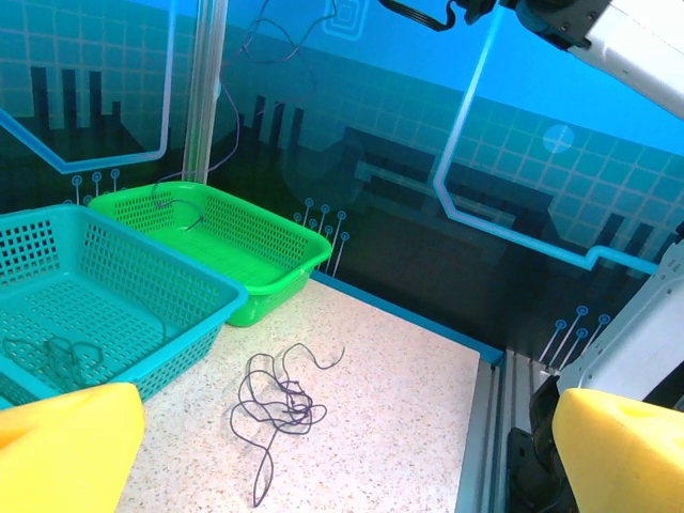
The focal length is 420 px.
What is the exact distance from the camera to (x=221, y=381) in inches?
21.22

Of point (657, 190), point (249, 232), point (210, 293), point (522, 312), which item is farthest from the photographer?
point (249, 232)

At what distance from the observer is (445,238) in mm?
761

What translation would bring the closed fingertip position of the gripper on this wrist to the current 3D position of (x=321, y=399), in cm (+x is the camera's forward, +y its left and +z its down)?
(46.0, 2.9, 15.7)

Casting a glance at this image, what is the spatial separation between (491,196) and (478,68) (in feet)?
0.671

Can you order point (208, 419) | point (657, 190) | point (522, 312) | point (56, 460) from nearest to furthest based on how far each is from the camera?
point (56, 460)
point (208, 419)
point (657, 190)
point (522, 312)

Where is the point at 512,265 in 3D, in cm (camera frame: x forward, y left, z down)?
(73.0, -30.0, 1.7)

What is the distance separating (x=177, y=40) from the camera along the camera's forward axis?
0.748m

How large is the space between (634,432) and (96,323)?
632 mm

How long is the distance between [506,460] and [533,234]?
36.1cm

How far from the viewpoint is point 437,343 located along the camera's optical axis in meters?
0.736

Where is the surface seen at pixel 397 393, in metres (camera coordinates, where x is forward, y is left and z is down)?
(0.599, -0.079, 0.199)

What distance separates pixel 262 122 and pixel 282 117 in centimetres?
4.7

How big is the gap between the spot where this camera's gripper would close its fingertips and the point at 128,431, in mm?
48

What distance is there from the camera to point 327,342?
0.663m

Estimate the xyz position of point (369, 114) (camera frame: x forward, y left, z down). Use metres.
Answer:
(0.741, -0.049, -0.251)

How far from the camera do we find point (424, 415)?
0.574m

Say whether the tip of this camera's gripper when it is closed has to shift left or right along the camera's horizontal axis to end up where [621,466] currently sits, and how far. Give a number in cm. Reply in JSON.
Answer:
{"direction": "right", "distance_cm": 4.8}

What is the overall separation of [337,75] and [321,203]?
23.9 cm

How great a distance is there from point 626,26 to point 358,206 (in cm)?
54.2

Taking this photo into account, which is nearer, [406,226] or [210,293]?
[210,293]

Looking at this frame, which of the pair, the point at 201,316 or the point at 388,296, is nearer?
the point at 201,316

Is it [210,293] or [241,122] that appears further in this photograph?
[241,122]

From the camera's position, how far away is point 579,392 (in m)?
0.086

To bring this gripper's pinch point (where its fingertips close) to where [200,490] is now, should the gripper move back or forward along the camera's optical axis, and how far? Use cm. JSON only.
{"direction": "forward", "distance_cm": 31.5}

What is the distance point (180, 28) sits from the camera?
29.25 inches

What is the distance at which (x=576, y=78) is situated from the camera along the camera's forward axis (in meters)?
0.608
